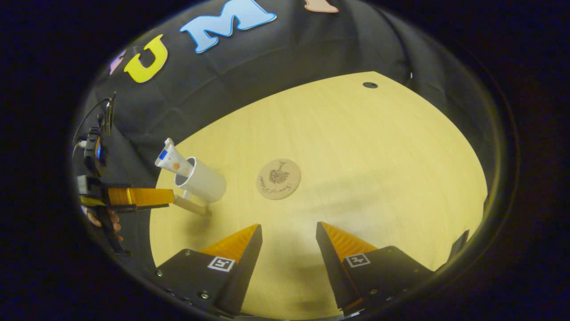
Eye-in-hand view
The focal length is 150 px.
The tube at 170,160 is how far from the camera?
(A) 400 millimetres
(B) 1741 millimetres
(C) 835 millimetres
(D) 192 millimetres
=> D
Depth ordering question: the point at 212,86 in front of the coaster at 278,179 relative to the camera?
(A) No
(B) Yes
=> A
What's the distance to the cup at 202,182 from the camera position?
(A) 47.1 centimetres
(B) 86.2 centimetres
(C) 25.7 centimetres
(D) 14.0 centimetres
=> C
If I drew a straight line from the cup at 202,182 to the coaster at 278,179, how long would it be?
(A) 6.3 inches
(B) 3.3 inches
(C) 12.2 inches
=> A
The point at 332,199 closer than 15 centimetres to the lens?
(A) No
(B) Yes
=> A
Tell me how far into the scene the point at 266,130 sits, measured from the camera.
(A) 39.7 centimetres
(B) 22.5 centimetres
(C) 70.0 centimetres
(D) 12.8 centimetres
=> A
